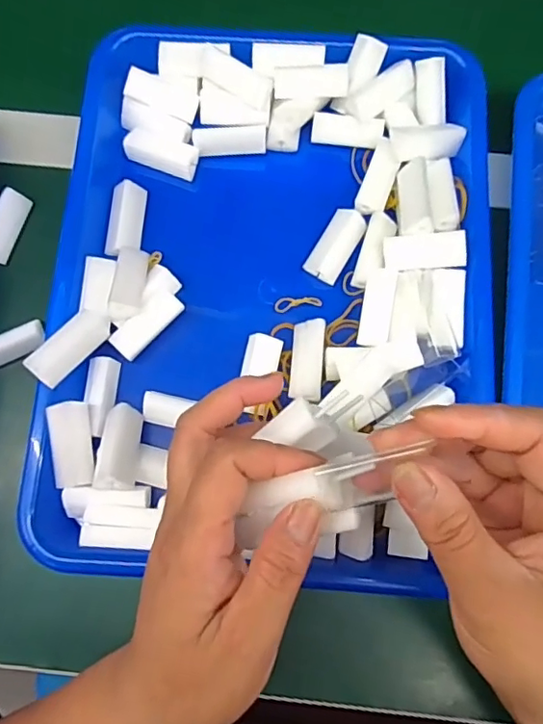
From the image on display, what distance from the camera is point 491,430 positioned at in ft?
0.606

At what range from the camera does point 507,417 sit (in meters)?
0.185

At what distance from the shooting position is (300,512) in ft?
0.669

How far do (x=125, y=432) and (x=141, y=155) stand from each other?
177mm

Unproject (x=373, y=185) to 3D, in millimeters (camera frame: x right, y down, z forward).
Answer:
(62, -109, 337)

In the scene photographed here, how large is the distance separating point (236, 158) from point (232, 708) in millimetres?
308

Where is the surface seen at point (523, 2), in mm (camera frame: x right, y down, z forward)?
(399, -570, 871)

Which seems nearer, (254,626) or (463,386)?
(254,626)

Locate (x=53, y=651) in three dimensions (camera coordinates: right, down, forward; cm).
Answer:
(-11.8, 15.6, 29.6)

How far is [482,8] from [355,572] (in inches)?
38.26

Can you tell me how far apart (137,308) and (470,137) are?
0.229m

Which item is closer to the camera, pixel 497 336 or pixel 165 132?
pixel 497 336

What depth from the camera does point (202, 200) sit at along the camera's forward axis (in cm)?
37.3

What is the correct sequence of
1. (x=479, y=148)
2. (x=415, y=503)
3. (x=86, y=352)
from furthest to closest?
(x=479, y=148)
(x=86, y=352)
(x=415, y=503)

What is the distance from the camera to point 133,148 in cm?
34.7

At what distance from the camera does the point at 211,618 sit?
195 mm

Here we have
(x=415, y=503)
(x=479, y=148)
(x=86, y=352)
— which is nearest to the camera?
(x=415, y=503)

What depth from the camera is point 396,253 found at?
1.058 feet

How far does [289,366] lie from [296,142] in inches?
5.84

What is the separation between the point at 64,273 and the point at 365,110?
209 millimetres

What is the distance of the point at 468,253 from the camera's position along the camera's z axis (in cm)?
31.7

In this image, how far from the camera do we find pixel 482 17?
90.8cm

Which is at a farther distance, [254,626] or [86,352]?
[86,352]
